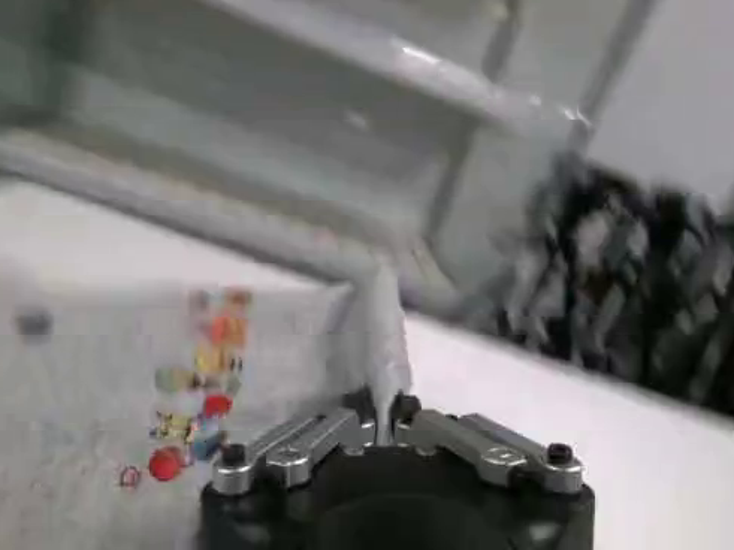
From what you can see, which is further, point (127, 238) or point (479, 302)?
point (479, 302)

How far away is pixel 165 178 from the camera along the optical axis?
0.973m

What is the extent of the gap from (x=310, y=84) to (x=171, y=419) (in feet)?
3.376

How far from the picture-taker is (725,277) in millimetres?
1321

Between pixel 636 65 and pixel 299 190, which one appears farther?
pixel 636 65

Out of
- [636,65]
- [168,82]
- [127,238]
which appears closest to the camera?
[127,238]

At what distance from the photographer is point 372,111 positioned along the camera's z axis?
1202 mm

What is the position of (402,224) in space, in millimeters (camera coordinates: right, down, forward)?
(93, -131, 1308)

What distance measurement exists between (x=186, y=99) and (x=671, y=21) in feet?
4.558

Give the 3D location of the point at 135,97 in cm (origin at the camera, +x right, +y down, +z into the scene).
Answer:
(-53.2, -40.6, 111.5)

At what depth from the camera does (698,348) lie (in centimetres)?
131.3

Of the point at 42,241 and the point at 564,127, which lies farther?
the point at 564,127

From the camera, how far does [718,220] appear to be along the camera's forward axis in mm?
1374

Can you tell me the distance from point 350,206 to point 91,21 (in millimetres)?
706

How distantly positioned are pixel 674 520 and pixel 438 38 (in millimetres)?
1123

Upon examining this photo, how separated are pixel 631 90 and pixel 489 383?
1.379 m

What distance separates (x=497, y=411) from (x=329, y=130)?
91.3 centimetres

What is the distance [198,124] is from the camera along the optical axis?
115.5 centimetres

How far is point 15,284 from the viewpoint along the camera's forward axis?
34.3 cm

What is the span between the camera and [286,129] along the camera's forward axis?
3.899 ft

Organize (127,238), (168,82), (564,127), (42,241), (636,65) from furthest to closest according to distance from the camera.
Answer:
(636,65) → (168,82) → (564,127) → (127,238) → (42,241)

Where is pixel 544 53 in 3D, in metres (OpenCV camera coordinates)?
(0.465, -0.582, 1.311)

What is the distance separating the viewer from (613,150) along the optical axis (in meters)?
1.561
